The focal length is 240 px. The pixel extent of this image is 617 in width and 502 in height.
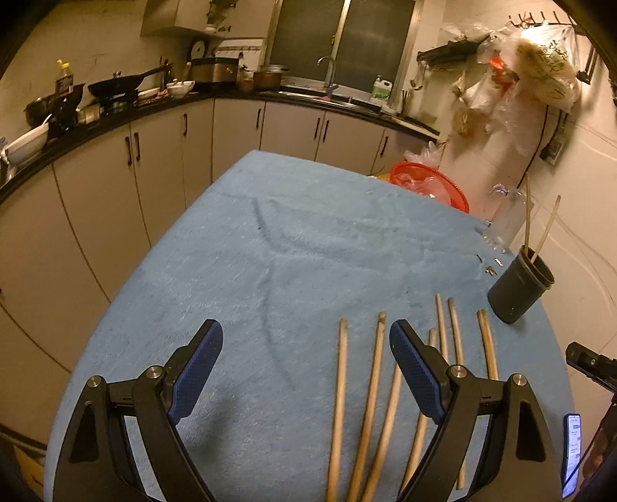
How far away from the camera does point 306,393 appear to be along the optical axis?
0.530 feet

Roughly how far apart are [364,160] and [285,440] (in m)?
1.477

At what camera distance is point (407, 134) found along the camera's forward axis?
1.190 meters

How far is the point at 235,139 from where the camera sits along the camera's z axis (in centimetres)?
136.3

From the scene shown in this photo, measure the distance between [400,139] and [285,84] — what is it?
105.7cm

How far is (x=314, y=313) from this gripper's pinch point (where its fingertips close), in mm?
92

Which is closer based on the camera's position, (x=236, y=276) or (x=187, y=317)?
(x=187, y=317)

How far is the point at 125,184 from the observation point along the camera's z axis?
0.730 m

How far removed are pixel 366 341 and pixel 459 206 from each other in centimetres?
80.2

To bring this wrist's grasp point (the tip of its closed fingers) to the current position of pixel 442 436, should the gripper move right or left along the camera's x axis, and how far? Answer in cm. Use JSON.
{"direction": "right", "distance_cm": 3.6}

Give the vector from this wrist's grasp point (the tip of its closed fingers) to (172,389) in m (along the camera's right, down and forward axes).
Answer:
(-0.044, 0.008, -0.071)

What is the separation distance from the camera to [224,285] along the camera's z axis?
22.1 centimetres

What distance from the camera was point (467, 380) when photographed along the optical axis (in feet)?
0.196

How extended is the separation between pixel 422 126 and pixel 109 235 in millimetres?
1966

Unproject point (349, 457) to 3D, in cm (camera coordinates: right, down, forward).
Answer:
(3.1, 14.6, 12.5)

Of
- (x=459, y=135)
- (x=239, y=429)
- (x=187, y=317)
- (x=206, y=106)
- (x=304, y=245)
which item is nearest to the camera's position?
(x=239, y=429)

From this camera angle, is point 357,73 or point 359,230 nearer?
point 359,230

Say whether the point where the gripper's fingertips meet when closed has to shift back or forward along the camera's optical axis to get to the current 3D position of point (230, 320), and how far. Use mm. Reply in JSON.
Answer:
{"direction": "forward", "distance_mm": 65}

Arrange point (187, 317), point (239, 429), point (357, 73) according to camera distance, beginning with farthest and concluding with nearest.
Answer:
point (357, 73)
point (187, 317)
point (239, 429)

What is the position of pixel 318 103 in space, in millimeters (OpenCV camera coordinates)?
(67, -893, 1170)

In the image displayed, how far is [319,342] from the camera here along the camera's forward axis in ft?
0.649

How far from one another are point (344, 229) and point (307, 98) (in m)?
1.284

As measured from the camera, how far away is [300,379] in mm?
169

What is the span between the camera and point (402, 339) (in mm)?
93

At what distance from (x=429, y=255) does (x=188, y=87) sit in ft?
4.698

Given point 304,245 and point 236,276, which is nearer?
point 236,276

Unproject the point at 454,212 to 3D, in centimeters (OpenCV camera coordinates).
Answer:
(36.8, -11.2, 50.5)
